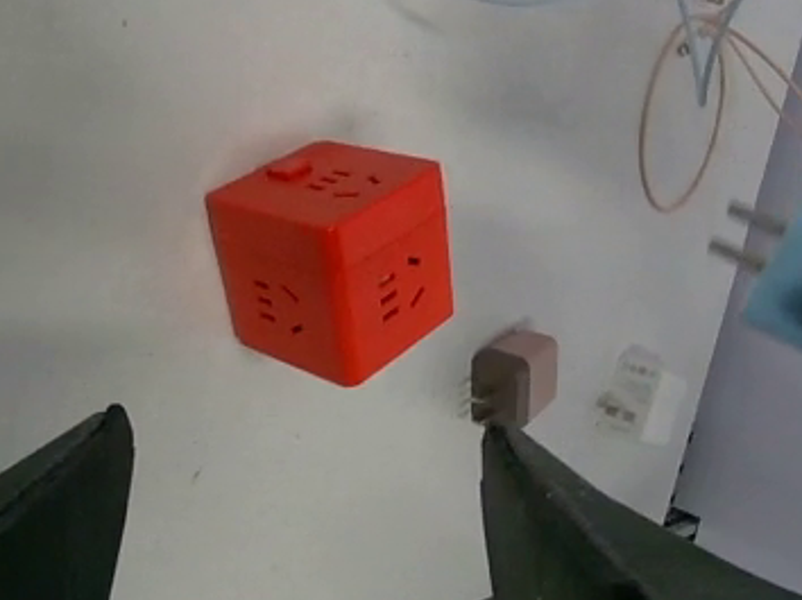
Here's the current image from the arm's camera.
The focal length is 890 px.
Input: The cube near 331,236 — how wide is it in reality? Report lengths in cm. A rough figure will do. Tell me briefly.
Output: The cube near 331,236 measures 8cm across.
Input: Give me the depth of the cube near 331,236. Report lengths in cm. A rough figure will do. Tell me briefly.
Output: The cube near 331,236 is at a depth of 26cm.
